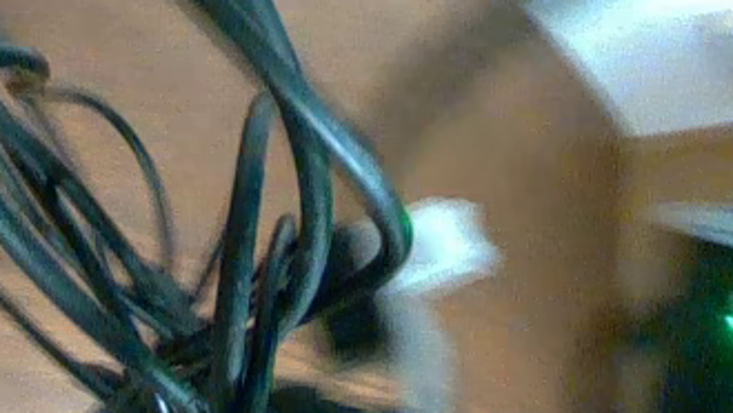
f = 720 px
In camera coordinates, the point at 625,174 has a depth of 0.971m.
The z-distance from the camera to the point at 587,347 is 0.820m.
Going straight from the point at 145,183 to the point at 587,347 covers 0.610m.
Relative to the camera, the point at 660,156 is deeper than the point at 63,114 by 0.685m.
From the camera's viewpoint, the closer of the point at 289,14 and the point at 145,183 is the point at 145,183.
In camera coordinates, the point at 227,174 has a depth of 0.387m.
